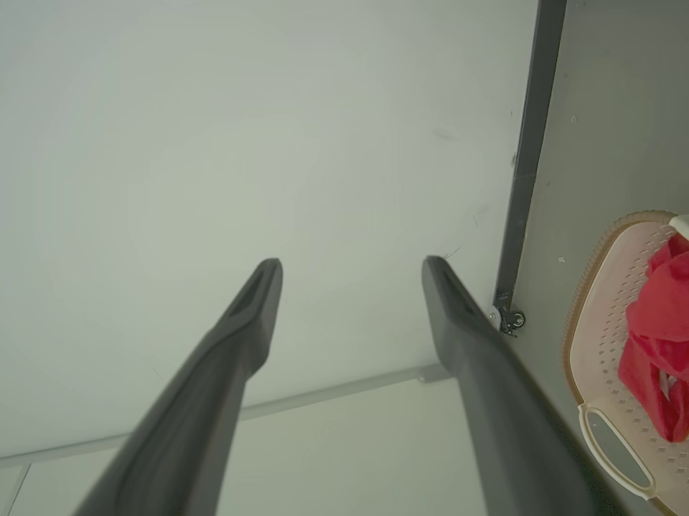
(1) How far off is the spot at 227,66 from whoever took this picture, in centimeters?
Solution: about 45.9 centimeters
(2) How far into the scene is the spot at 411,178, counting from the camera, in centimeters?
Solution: about 63.6 centimeters
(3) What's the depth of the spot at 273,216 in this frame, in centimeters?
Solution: about 60.9 centimeters
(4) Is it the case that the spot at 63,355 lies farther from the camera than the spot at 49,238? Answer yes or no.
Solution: yes
